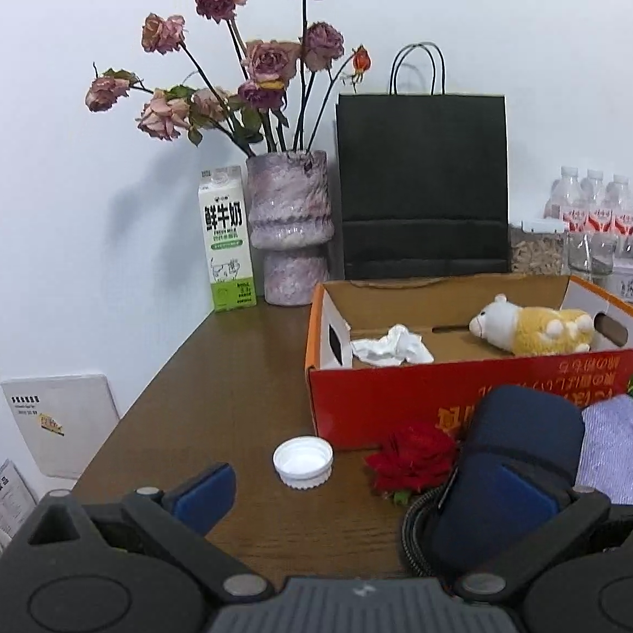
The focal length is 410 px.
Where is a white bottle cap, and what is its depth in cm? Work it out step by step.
Location: (303, 462)
Edges: (272, 462), (332, 462)
Span in the image = 332 − 272 = 60 px
Real span ≈ 4.1 cm
Distance = focal length × real span ÷ span in the image = 410 × 4.1 ÷ 60 = 28.0 cm
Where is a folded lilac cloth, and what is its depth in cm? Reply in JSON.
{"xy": [627, 451], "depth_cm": 23.6}
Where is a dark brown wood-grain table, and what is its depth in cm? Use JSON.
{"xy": [239, 394], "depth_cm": 39.2}
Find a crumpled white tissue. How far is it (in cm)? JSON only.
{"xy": [395, 344], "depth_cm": 43.0}
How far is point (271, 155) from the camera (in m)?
0.520
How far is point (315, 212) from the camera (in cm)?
57.5
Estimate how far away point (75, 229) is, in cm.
66.3
